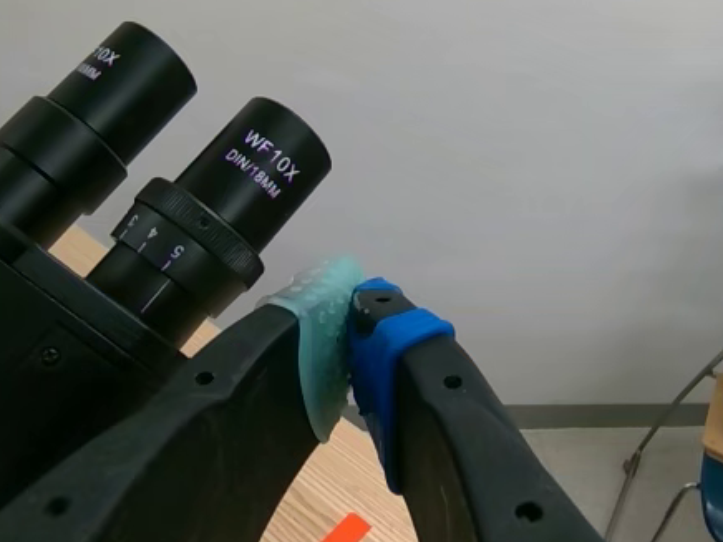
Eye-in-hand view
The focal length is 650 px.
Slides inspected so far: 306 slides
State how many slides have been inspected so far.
306 slides
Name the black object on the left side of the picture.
It is a microscope.
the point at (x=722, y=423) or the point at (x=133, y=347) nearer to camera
That's the point at (x=133, y=347).
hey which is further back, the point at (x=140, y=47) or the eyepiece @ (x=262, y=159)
the point at (x=140, y=47)
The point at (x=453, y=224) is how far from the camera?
It's 116.5 centimeters away.
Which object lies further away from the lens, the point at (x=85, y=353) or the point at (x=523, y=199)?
The point at (x=523, y=199).
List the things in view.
In view are a microscope, a two-fingered gripper, a wooden surface, a small orange-red item, a pale wall and part of what looks like a chair.
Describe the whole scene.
A black gripper with two fingers, one tipped in teal and the other wrapped in blue, is held in front of a pale wall. To its left are the eyepieces of a black microscope, with a light wood surface below. Part of a chair with metal legs shows at the right edge.
